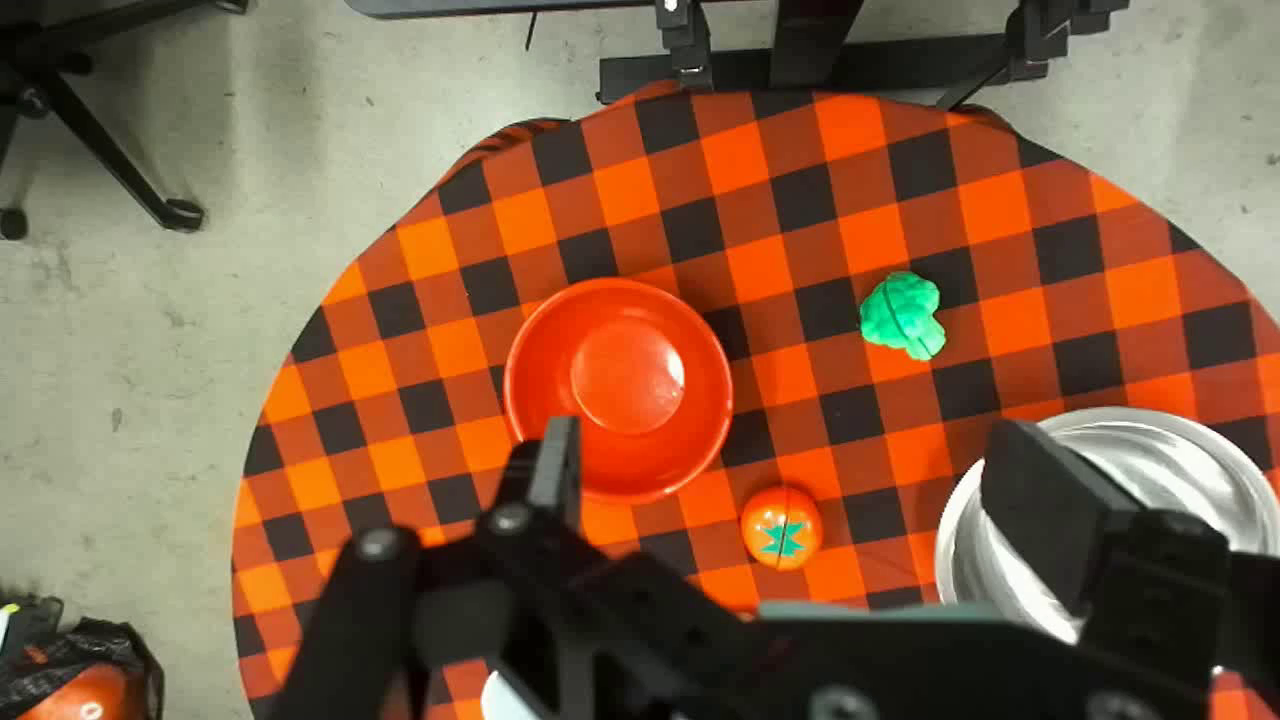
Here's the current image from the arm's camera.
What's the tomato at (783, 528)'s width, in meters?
0.057 meters
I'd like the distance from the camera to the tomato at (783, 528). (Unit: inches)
20.7 inches
